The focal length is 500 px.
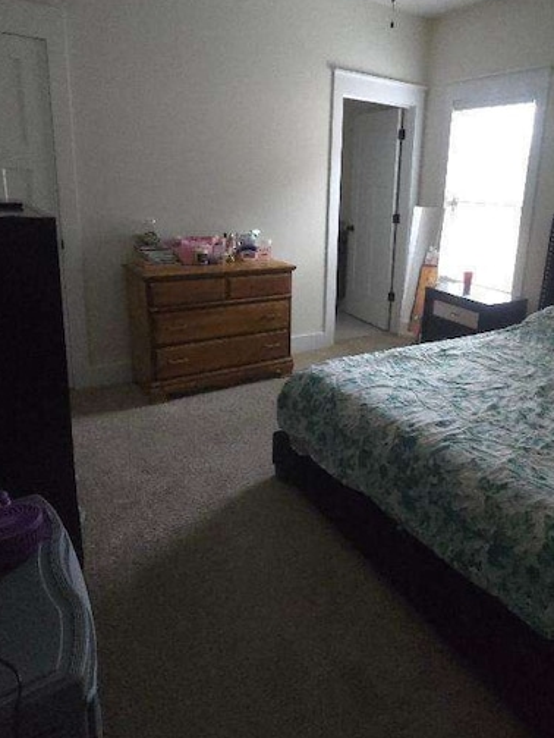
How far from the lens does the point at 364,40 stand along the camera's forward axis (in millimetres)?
3707

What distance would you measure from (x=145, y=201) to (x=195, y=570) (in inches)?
94.1

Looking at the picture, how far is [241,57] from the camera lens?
3.39 meters

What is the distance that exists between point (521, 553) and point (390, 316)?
12.1ft

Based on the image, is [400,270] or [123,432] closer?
[123,432]

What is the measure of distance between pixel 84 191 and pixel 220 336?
1231mm

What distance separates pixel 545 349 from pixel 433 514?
1477 millimetres

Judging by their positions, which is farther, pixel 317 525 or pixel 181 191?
pixel 181 191

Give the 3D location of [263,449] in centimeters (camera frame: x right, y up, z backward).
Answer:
(-5, -41, -283)

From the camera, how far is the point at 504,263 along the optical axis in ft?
12.2

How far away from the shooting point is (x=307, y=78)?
143 inches

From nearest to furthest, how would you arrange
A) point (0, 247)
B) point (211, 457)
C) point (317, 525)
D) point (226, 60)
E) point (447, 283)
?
point (0, 247) < point (317, 525) < point (211, 457) < point (226, 60) < point (447, 283)

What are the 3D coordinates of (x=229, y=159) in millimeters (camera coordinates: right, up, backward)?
(-329, 1535, -3575)

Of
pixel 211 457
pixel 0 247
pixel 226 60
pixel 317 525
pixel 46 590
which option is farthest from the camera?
pixel 226 60

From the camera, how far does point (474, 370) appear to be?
2.28 meters

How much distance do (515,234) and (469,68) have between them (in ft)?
4.59

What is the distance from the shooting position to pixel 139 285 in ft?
10.7

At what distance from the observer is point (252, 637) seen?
1.74 m

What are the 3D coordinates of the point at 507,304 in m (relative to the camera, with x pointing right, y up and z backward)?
(1.68, 0.48, -3.42)

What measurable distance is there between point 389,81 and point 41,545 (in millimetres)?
4154

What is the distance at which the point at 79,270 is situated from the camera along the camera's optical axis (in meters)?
3.34

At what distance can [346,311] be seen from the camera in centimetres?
549
